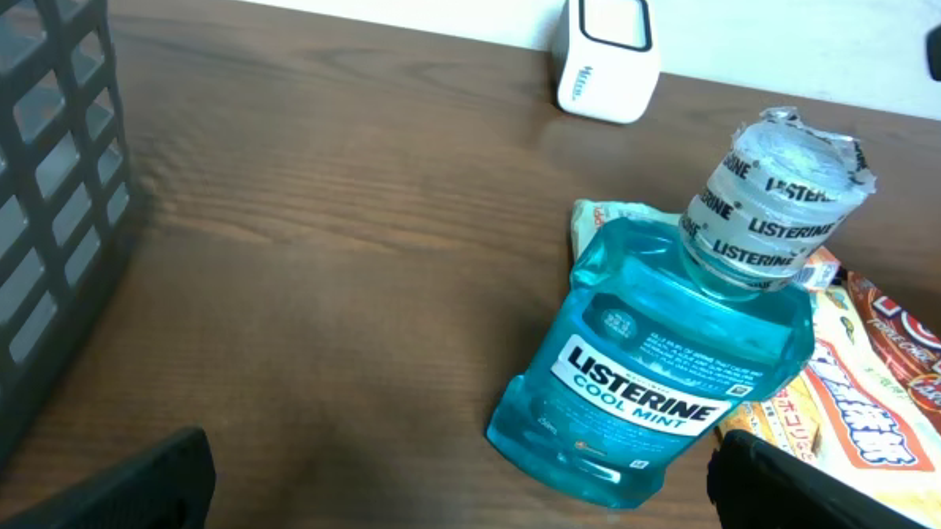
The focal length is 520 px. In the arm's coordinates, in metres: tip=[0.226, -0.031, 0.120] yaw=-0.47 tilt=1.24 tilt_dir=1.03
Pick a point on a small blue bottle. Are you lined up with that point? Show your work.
Small blue bottle: at (679, 341)
Spot straight below the gripper: below the image
Offset right in the image ≈ 0.073 m
Offset up in the image ≈ 0.053 m
Image right, in the arm's axes = (cos(yaw), sin(yaw)) = (cos(-0.47), sin(-0.47)) = (0.892, -0.453)
Image up, in the arm's axes = (-sin(yaw), cos(yaw)) = (0.453, 0.892)
Move = offset right · image right + offset up · image up = 0.073 · (0.892, -0.453) + 0.053 · (0.453, 0.892) = (0.089, 0.014) m
New position = tip + move = (0.226, -0.031) + (0.089, 0.014) = (0.315, -0.017) m
Distance to move = √(0.089² + 0.014²) = 0.090 m
Lined up (within 0.02 m)? 0.090 ≥ 0.02, so no
